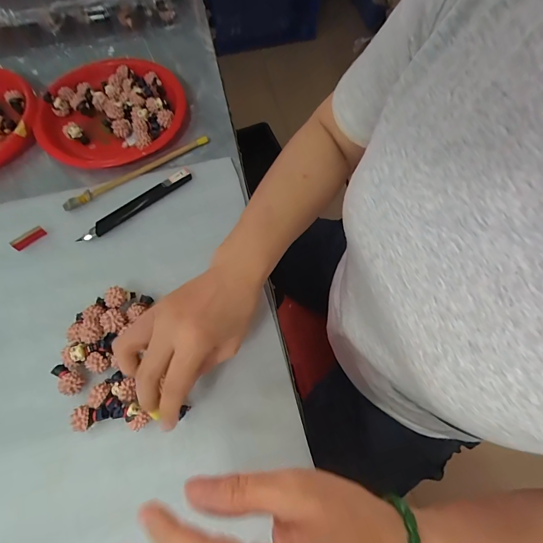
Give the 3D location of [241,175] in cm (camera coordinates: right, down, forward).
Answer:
(-3.7, -11.6, 40.9)

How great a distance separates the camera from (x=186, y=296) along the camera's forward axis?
25.6 centimetres

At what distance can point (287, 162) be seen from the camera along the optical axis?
328mm

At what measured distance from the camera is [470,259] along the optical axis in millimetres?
202

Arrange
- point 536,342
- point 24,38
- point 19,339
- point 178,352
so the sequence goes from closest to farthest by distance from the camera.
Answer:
point 536,342 → point 178,352 → point 19,339 → point 24,38

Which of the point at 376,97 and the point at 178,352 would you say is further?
the point at 376,97

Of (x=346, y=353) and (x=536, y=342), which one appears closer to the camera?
(x=536, y=342)

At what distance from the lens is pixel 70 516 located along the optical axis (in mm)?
268

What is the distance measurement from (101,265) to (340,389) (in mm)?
345

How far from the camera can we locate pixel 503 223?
17.8 cm

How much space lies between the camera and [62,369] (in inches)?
11.85

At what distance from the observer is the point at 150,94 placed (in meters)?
0.426

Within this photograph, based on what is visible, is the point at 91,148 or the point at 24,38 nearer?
the point at 91,148

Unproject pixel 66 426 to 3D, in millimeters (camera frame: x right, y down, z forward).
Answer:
(-176, 133, 290)

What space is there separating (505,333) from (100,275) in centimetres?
34.6

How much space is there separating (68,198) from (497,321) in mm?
427

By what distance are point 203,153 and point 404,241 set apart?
0.279 m

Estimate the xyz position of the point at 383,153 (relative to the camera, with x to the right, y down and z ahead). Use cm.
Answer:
(8.1, -8.5, 24.3)

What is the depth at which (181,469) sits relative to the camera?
28.1cm

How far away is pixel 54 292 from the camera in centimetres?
34.3

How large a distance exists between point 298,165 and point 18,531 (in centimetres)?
37.9

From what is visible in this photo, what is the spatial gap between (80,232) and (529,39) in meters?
0.393

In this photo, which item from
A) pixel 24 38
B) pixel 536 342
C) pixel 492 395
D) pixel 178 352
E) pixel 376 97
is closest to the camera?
pixel 536 342
